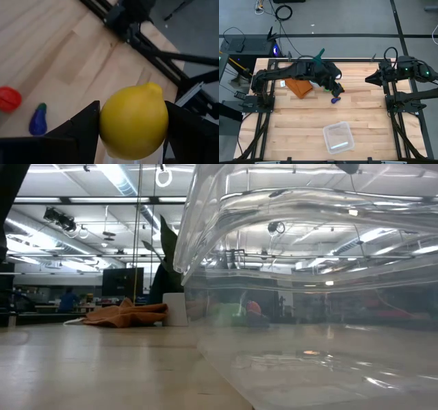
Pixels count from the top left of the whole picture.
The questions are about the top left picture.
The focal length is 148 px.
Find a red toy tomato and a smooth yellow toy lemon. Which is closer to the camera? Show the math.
Red toy tomato: pixel (5, 99), depth ≈ 28.4 cm
Smooth yellow toy lemon: pixel (134, 122), depth ≈ 8.2 cm
Compare the depths: 8.2 < 28.4
Closer to the camera: smooth yellow toy lemon
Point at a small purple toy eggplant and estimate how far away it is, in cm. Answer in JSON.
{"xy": [38, 126], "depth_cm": 31.9}
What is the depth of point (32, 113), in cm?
34.4
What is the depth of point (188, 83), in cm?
61.8
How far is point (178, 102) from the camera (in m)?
0.612
